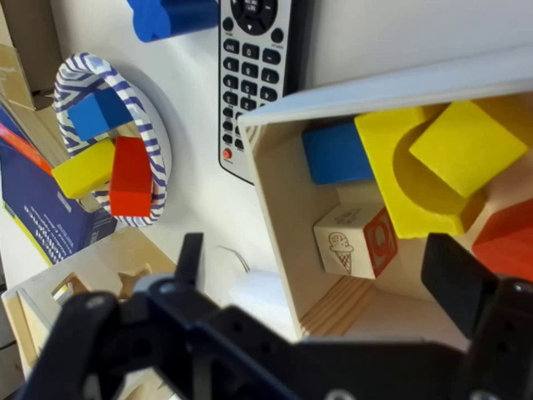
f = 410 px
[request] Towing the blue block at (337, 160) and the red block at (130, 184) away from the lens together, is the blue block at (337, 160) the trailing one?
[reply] Yes.
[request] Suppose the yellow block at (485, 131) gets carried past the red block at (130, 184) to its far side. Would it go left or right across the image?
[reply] Left.
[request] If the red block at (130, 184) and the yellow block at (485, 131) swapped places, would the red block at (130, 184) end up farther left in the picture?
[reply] No.
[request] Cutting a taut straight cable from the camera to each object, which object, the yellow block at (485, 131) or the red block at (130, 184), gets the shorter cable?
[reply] The yellow block.
